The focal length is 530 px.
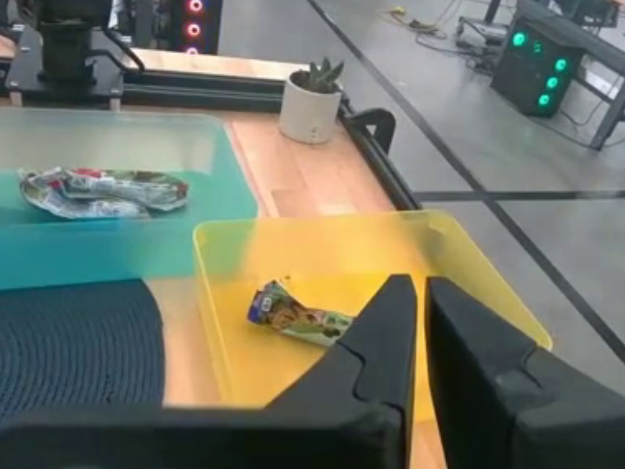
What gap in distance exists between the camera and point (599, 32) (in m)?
3.483

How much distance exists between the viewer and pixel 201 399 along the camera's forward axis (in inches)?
15.55

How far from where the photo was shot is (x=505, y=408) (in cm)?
6.0

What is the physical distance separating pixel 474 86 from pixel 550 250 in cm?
183.2

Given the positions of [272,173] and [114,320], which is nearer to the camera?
[114,320]

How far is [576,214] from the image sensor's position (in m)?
2.491

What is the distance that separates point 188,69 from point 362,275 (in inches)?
18.93

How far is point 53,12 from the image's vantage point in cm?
60.2

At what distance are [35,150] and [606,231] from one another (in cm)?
252.2

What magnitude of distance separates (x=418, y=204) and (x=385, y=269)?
0.122 m

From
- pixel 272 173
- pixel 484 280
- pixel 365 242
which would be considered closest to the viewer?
pixel 484 280

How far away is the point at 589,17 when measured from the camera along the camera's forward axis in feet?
11.431

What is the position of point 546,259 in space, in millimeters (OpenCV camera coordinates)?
(981, 104, 2135)

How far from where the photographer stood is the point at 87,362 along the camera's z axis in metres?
0.399

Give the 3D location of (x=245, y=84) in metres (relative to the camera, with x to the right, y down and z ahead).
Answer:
(-0.097, -0.223, 0.795)

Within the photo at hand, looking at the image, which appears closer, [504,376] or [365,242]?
[504,376]

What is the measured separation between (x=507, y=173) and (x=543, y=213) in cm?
33.8

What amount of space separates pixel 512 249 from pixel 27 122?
196.8 centimetres

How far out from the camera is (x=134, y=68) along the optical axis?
2.410 ft

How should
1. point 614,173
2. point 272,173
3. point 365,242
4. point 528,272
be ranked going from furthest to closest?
point 614,173, point 528,272, point 272,173, point 365,242

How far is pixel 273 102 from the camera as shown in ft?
2.537

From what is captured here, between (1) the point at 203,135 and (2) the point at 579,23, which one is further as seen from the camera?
(2) the point at 579,23

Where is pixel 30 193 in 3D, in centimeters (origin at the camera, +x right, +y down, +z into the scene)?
(-25.2, -3.7, 49.9)
